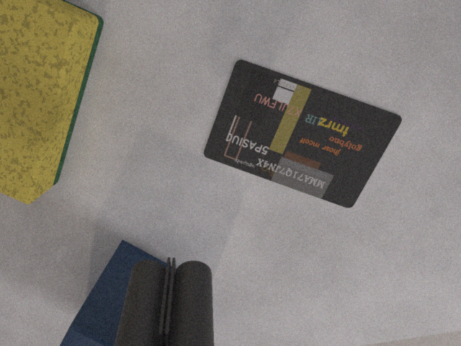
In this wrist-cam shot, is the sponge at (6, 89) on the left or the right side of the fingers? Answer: left
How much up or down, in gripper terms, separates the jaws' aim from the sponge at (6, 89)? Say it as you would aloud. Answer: five centimetres up
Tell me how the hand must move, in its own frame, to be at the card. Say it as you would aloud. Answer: six centimetres to the right, three centimetres up, seven centimetres forward
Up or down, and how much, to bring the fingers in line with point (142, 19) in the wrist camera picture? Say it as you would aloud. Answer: eight centimetres up
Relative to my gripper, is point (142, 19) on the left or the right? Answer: left
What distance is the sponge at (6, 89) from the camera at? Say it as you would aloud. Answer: seventeen centimetres
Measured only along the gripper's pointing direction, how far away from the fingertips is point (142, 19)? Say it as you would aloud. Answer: nine centimetres
